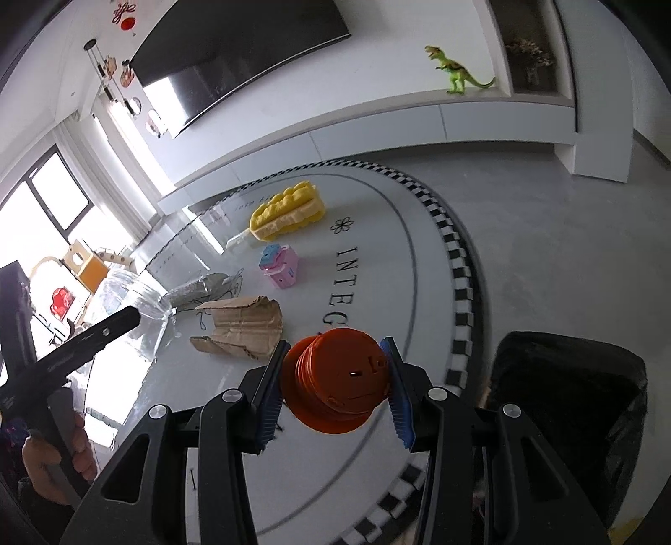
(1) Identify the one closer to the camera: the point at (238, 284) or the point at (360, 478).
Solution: the point at (360, 478)
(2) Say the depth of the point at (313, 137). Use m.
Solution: about 1.15 meters
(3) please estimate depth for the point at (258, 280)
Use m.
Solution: about 0.32 meters
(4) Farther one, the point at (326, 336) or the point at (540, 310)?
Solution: the point at (540, 310)
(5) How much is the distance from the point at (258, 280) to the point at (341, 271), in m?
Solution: about 0.11 meters
